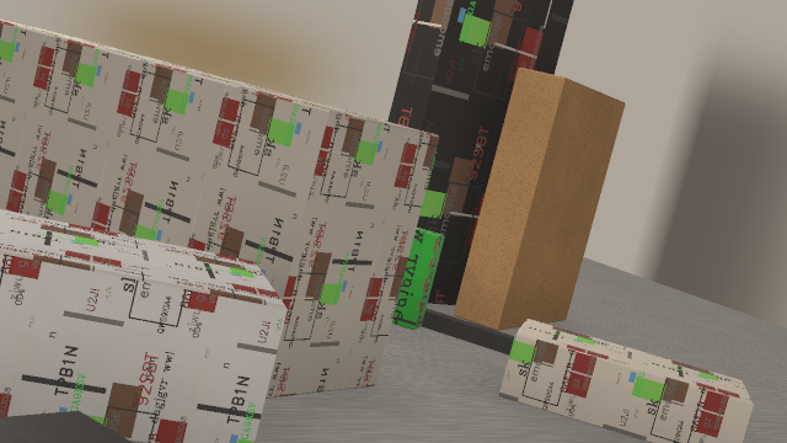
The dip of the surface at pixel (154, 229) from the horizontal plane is 90 degrees.
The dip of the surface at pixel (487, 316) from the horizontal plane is 90 degrees.
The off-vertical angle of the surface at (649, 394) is 0 degrees.
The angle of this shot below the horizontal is 6 degrees.
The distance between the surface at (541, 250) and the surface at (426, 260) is 121 millimeters.
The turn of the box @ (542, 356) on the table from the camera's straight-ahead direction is 79 degrees.
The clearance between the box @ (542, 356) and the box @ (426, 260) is 72 millimeters.
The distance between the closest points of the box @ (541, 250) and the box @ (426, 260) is 67 millimeters.
